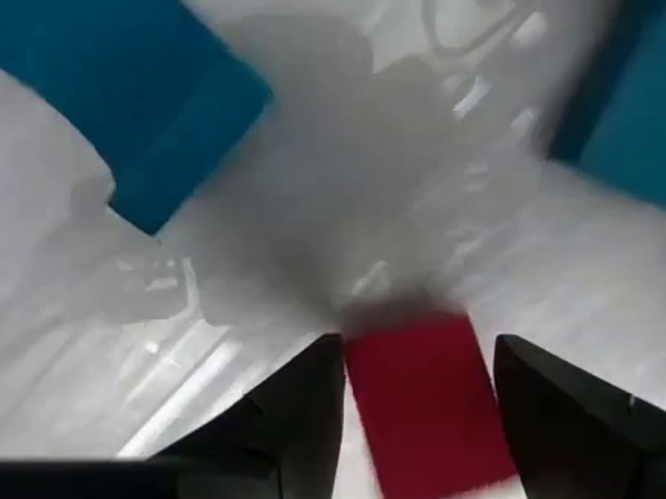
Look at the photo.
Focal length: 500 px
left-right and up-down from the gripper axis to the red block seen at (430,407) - right by 0.4 cm, then down by 0.9 cm
